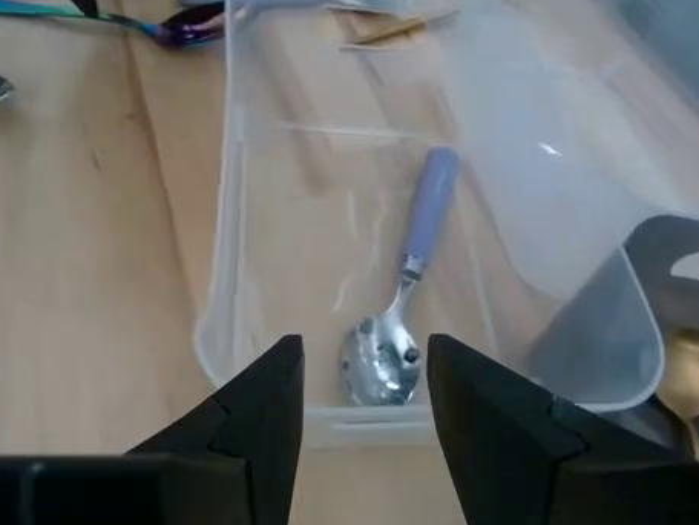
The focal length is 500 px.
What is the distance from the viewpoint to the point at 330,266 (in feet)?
0.794

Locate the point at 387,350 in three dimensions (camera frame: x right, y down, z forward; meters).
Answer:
(0.016, 0.037, 0.212)

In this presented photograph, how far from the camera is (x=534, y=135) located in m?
0.323

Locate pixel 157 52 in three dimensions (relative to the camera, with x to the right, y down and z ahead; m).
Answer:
(-0.117, -0.127, 0.297)

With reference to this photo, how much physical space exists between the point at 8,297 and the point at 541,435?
218 millimetres

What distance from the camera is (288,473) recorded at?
0.082 metres

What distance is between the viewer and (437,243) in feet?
0.861

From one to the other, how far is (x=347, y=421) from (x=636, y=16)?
1.264 ft

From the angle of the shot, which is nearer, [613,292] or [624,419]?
[613,292]

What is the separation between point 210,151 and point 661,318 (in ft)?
0.771

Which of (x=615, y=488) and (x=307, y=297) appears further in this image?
(x=307, y=297)

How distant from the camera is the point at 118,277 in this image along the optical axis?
0.217m

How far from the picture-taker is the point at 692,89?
0.374 m

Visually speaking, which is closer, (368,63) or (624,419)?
(624,419)

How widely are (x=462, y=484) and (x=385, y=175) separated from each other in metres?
0.211

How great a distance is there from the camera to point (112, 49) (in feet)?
0.957

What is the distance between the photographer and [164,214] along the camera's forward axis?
0.785 ft

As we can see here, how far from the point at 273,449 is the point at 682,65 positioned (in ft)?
1.415

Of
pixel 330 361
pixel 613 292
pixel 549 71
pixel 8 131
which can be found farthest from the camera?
pixel 549 71

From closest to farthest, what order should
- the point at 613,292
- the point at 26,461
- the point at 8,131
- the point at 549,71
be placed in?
the point at 26,461, the point at 613,292, the point at 8,131, the point at 549,71

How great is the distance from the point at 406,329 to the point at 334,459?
0.066 m

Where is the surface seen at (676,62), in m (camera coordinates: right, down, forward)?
(0.241, -0.148, 0.377)

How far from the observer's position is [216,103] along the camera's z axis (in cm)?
28.5
